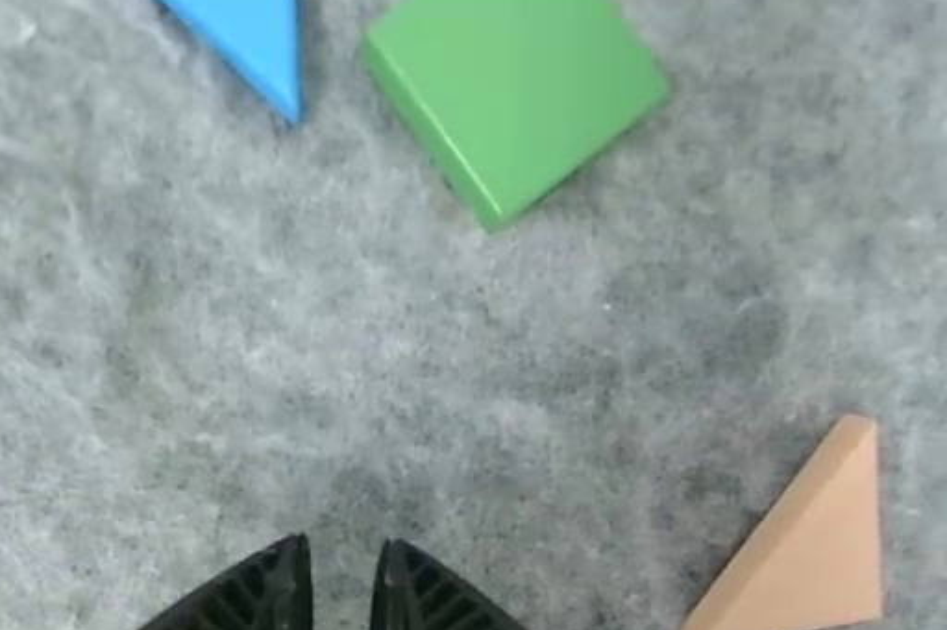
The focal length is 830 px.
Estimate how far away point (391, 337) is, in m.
0.136
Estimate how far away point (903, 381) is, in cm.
14.7
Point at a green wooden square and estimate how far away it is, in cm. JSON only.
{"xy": [513, 84], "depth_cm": 12.7}
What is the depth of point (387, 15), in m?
0.124
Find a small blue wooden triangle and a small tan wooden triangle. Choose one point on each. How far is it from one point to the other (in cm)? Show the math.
Small blue wooden triangle: pixel (241, 26), depth ≈ 12.3 cm
Small tan wooden triangle: pixel (799, 545), depth ≈ 13.8 cm
Gap in the image plane ≈ 11.9 cm
Depth gap = 13.8 - 12.3 = 1.5 cm
Total distance = sqrt(gap in the image plane^2 + depth gap^2) = sqrt(11.9^2 + 1.5^2) = 12.0 cm
